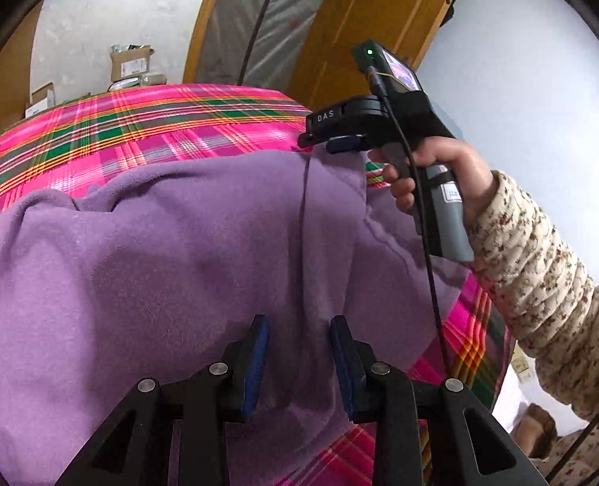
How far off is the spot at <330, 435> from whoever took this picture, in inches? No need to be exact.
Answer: It's roughly 4in from the lens.
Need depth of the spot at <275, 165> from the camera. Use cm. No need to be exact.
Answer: 20cm, roughly.
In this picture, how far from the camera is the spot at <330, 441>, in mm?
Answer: Around 91mm.
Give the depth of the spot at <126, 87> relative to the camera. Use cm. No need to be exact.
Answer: Roughly 74cm.
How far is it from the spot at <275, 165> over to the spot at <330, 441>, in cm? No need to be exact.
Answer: About 20cm apart.
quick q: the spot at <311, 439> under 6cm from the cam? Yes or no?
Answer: no
